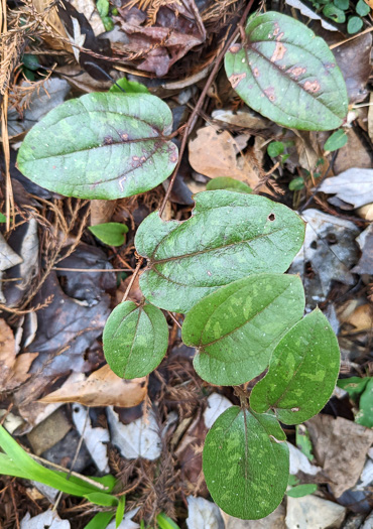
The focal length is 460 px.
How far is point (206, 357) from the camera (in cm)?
19.5
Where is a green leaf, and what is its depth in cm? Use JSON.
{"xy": [216, 247], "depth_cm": 19.4}
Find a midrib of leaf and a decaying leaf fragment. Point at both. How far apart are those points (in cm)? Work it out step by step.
Midrib of leaf: pixel (103, 147), depth: about 21.2 cm
Decaying leaf fragment: pixel (100, 390), depth: about 26.1 cm
Difference across the image: about 12.5 cm
Depth difference = 26.1 - 21.2 = 4.9 cm
Straight-line distance = sqrt(difference across the image^2 + depth difference^2) = sqrt(12.5^2 + 4.9^2) = 13.4 cm
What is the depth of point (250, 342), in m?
0.182
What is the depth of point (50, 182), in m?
0.202
